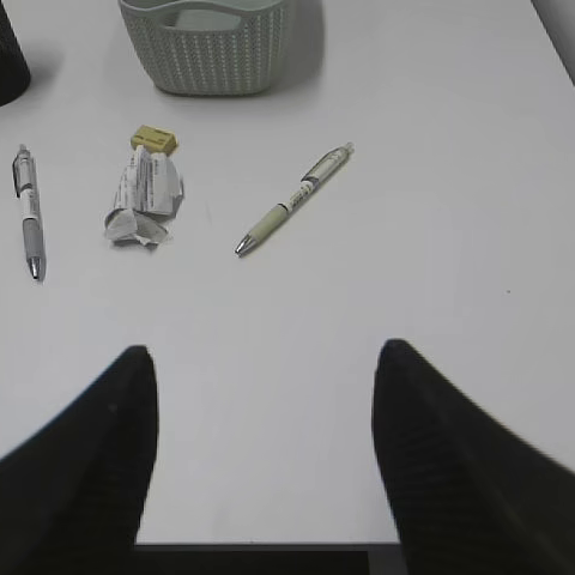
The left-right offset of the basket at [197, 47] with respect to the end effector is 5.0 cm left.
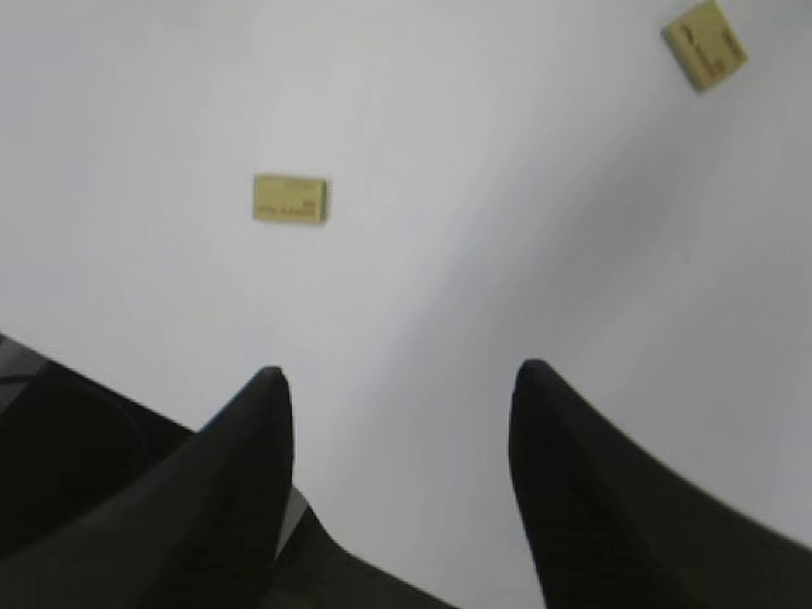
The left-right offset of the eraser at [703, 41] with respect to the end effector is 13.3 cm right.
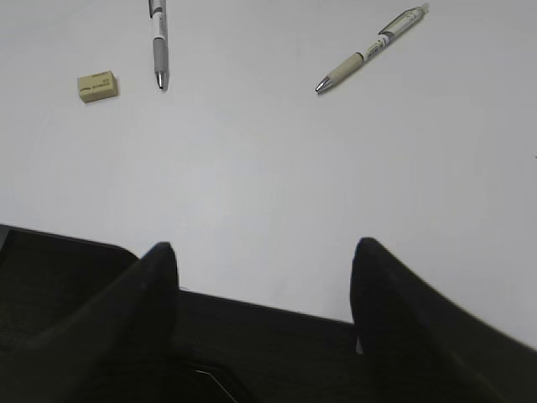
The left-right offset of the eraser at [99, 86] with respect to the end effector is 14.6 cm left.
